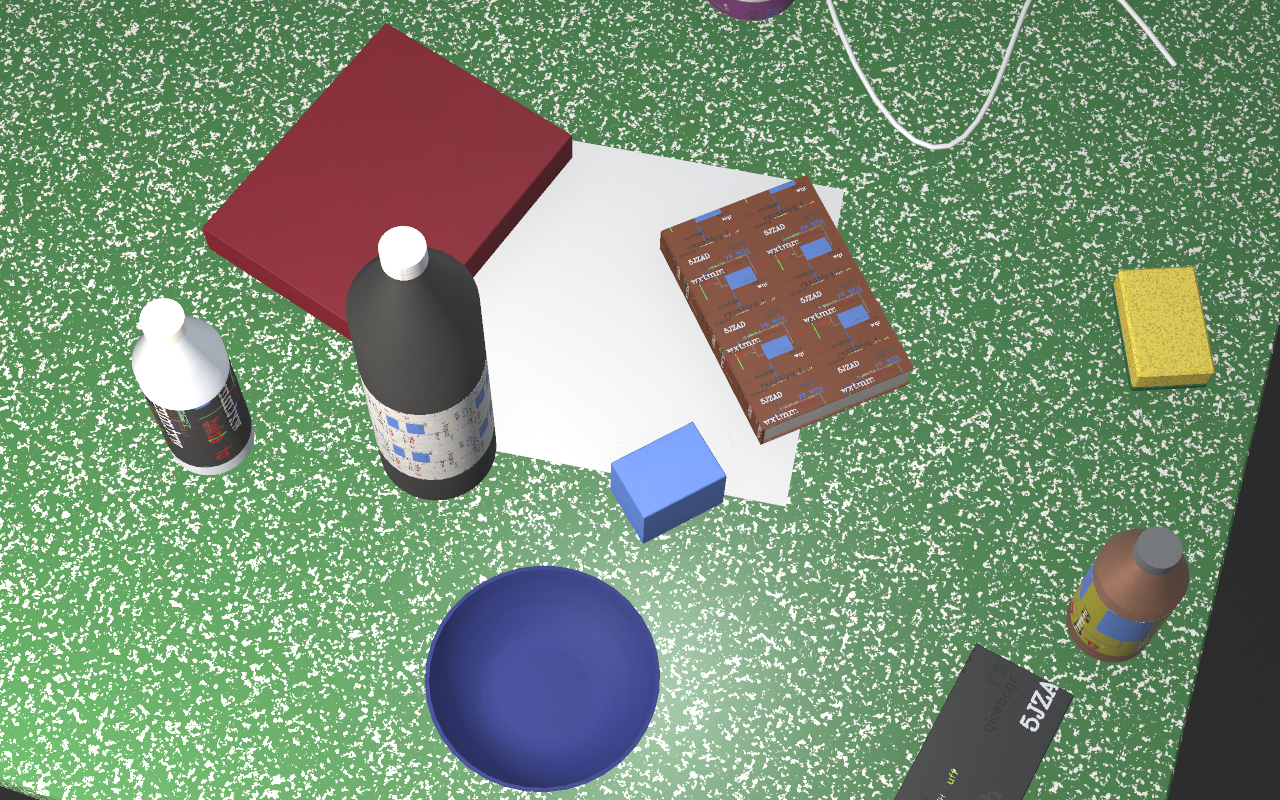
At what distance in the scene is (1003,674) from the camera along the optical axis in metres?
1.43

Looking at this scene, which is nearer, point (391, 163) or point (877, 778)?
point (877, 778)

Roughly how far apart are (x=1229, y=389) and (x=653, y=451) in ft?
1.49

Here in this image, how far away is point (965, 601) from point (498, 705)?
35.0 centimetres

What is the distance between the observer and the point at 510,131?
1.65 m

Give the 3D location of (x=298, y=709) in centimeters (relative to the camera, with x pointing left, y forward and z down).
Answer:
(24.4, 149.1, 22.1)

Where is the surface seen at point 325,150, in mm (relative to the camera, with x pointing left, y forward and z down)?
(248, 1644, -196)

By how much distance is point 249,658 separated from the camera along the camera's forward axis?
4.942ft

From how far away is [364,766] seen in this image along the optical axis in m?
1.48

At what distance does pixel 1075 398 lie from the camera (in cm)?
160.4

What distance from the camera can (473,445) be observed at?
1500 millimetres

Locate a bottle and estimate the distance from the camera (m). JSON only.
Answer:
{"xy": [192, 389], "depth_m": 1.439}

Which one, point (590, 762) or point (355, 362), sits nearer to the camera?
point (590, 762)

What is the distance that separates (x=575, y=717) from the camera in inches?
58.58

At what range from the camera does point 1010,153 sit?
1694 mm

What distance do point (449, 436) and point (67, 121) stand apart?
476 mm

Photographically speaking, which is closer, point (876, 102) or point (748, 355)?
point (748, 355)

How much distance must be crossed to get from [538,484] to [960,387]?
0.33 meters
